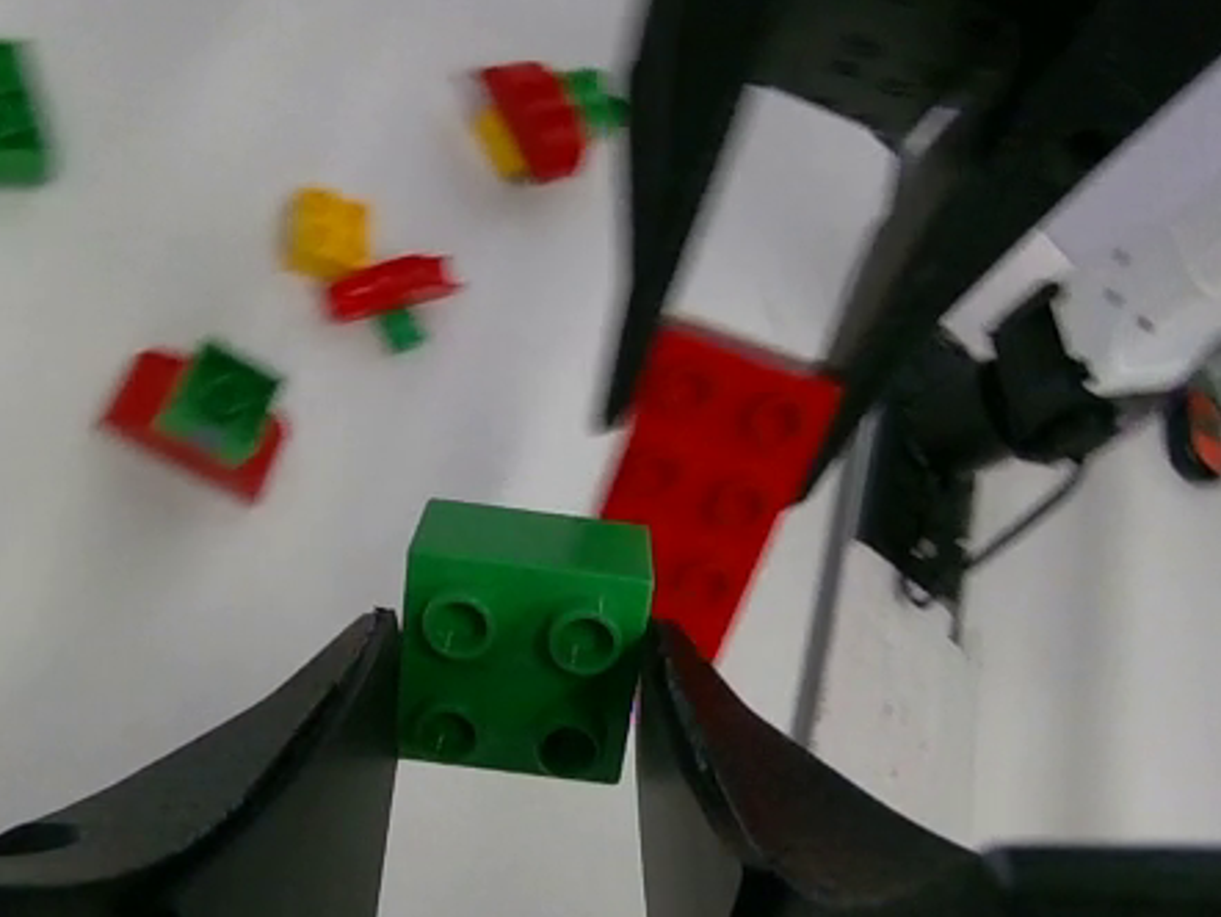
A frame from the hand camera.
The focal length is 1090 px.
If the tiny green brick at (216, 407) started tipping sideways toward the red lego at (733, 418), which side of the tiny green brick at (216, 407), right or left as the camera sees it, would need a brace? Right
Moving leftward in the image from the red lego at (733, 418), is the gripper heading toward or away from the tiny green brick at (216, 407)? Toward
